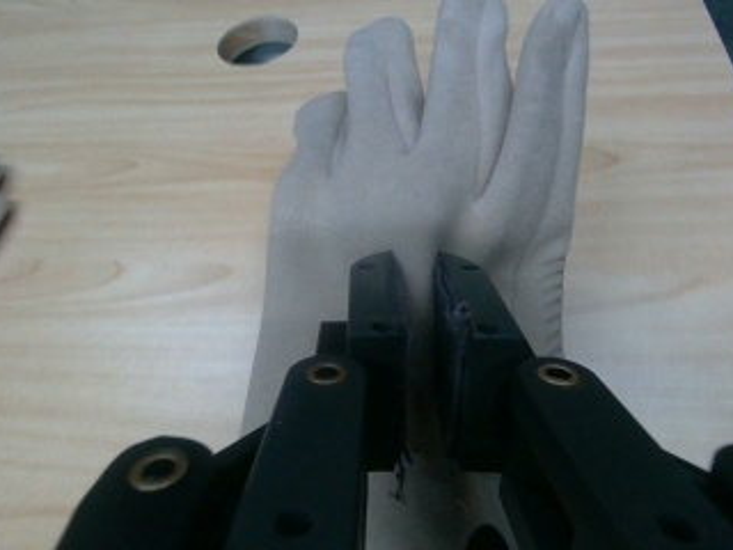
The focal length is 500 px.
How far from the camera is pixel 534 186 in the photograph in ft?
0.352

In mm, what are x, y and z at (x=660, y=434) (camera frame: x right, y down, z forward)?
(93, 50, 156)

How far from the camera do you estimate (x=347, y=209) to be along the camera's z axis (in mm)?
112

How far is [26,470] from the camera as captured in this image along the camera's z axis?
0.174 metres

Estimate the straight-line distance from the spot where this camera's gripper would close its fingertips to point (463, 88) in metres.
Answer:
0.053

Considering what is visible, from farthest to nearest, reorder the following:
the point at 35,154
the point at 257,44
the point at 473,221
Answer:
the point at 257,44 → the point at 35,154 → the point at 473,221

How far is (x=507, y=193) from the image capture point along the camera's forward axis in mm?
105

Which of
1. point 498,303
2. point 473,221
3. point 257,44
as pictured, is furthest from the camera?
point 257,44

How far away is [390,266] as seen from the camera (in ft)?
0.318

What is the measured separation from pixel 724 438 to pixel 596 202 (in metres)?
0.097

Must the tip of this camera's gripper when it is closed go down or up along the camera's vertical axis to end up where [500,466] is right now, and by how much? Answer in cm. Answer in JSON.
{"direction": "down", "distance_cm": 2.3}

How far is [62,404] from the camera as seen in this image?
18.6 centimetres

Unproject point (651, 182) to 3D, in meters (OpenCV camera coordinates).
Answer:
(0.119, -0.039, 0.208)

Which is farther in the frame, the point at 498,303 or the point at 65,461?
the point at 65,461

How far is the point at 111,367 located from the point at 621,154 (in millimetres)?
230

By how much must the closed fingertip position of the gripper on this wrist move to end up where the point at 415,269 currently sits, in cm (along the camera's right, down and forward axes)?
(0.2, -1.0, -1.0)

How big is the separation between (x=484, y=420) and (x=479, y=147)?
60mm

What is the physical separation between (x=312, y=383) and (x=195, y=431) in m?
0.123

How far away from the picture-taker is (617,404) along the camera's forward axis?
66mm

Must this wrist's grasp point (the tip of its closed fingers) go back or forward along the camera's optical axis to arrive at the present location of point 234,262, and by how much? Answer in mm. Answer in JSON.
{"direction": "forward", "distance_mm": 98}

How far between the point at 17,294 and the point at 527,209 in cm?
21.9

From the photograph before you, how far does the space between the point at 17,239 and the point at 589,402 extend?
0.261 metres

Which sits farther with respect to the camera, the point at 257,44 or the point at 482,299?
the point at 257,44

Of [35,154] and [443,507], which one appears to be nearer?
[443,507]

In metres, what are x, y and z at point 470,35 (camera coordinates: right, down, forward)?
(0.025, -0.057, 0.118)

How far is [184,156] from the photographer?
9.86 inches

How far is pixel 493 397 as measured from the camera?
0.078m
